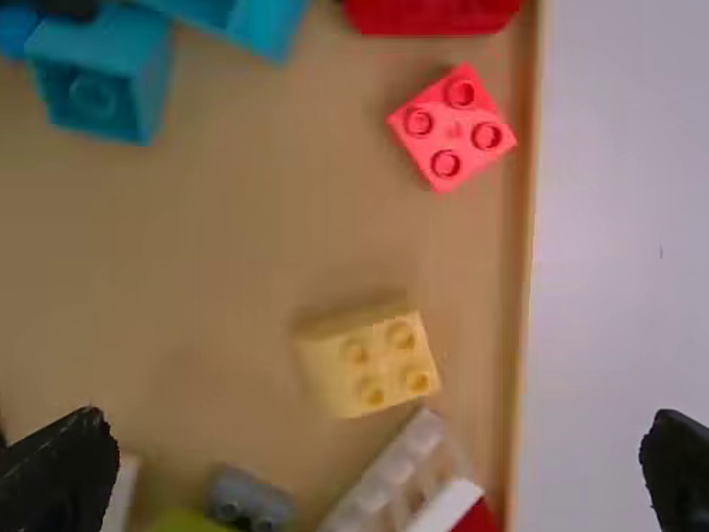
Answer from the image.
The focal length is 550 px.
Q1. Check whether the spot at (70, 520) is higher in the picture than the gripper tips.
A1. no

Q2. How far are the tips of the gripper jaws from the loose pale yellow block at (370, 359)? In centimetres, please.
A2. 10.1

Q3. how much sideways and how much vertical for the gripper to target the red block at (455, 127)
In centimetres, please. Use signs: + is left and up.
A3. (-2.6, 2.7)

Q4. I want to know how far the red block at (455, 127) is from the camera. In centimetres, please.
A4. 18.1

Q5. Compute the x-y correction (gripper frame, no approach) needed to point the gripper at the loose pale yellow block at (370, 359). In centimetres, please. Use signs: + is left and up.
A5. (0.2, -5.1)

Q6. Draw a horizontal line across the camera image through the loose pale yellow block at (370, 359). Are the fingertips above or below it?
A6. below

